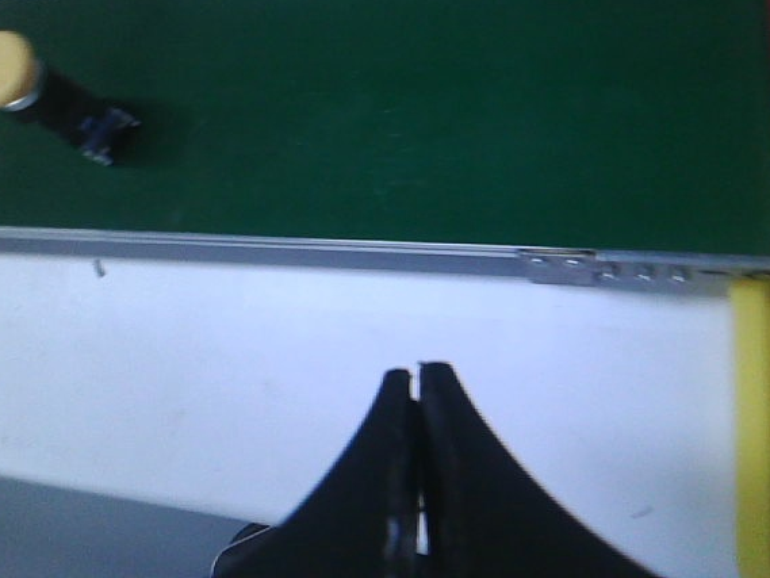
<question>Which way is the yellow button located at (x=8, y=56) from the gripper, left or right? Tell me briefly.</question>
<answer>Easy: left.</answer>
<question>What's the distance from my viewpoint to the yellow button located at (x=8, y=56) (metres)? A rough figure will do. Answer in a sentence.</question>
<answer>The depth is 0.31 m.</answer>
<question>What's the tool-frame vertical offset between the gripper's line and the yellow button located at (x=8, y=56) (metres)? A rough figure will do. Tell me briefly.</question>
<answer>Target offset 0.04 m up.</answer>
